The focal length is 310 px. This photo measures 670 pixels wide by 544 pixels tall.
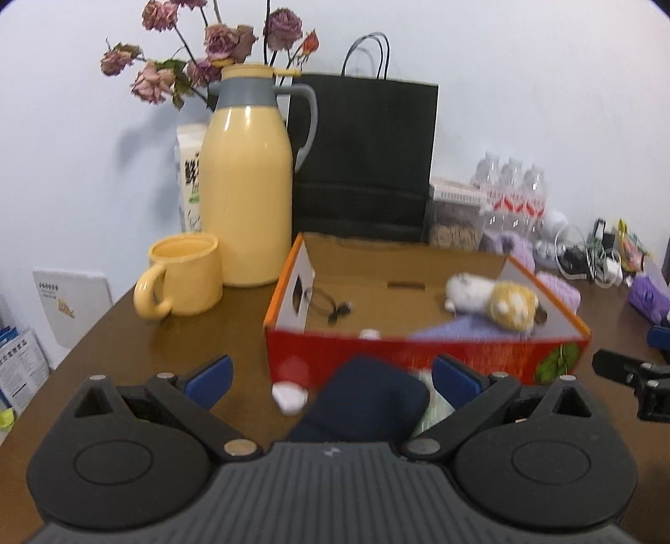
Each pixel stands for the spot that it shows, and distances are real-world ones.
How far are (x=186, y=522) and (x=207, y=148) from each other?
16.50 inches

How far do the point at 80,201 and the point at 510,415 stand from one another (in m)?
0.984

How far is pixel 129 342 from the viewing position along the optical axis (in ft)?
0.992

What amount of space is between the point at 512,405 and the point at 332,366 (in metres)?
0.184

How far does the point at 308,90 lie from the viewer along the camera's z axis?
373 mm

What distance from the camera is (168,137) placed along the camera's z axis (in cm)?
58.5

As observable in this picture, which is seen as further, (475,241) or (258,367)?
(475,241)

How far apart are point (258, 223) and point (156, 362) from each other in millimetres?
222

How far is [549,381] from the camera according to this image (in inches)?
10.42

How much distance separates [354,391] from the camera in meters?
0.202

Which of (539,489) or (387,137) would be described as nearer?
(539,489)

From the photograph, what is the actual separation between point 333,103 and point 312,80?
5.7 centimetres

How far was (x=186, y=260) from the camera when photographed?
13.17 inches

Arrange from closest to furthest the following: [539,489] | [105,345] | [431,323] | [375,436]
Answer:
[539,489] → [375,436] → [105,345] → [431,323]

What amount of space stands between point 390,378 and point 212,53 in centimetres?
46.9

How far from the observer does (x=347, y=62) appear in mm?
518

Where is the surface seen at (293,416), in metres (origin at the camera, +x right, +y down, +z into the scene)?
(-0.034, 0.115, 0.242)

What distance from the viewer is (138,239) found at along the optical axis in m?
0.691

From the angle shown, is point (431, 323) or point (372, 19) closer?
point (431, 323)

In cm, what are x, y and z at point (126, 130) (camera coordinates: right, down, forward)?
(-49.9, -36.0, 56.9)

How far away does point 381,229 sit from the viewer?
21.73 inches

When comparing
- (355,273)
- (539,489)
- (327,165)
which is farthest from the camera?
(327,165)

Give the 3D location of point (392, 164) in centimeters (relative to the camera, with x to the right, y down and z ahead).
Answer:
(10.1, -19.7, 50.5)
